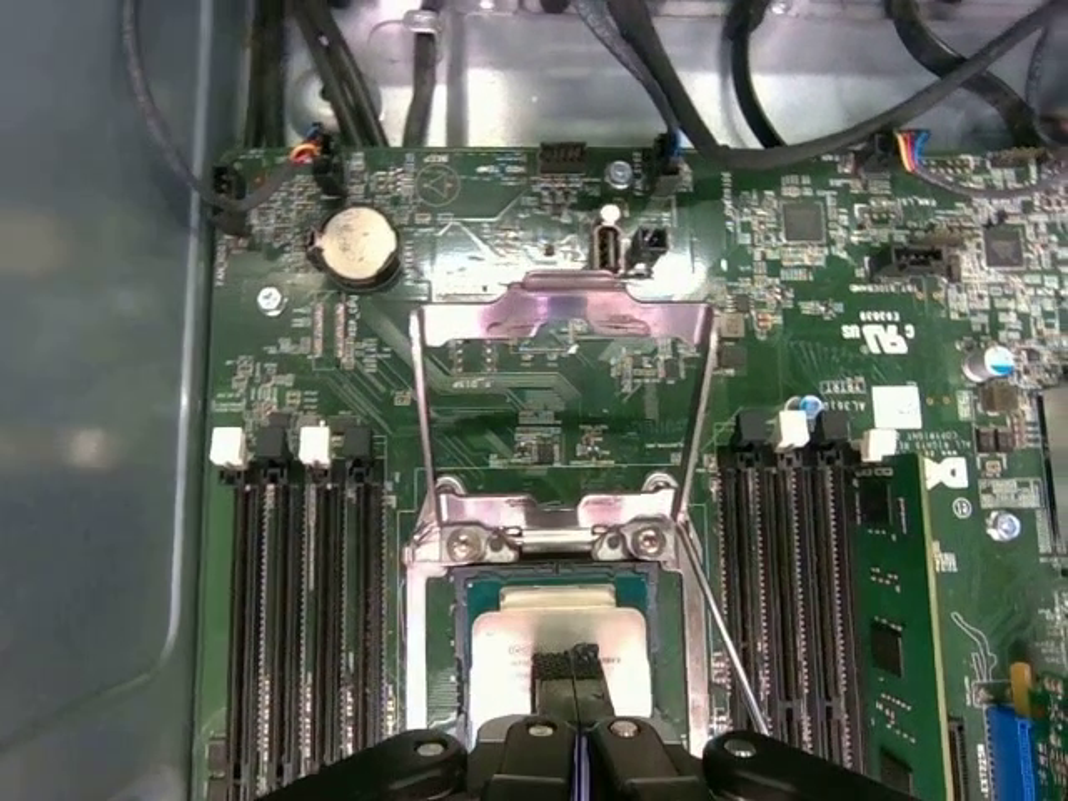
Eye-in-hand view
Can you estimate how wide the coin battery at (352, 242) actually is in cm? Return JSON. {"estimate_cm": 2.4}
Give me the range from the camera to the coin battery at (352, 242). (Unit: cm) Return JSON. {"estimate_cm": 17.4}
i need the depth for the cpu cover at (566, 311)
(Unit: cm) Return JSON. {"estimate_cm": 13.2}
